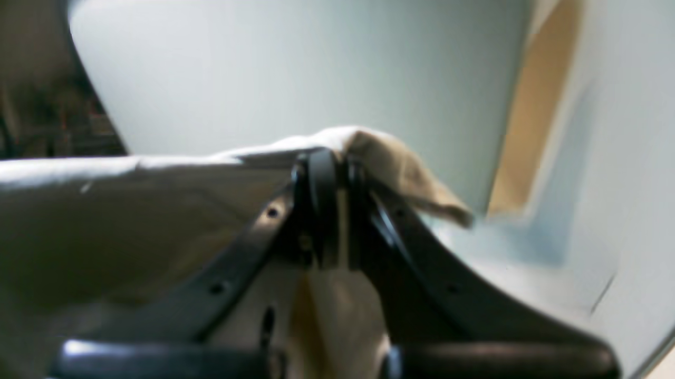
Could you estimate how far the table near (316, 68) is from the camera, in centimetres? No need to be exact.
It's roughly 46 cm from the lens.

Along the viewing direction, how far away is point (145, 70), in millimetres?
522 mm or so.

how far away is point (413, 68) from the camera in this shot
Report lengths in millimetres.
I'd estimate 431 mm.

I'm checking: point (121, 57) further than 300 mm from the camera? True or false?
True

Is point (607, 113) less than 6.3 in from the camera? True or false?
False

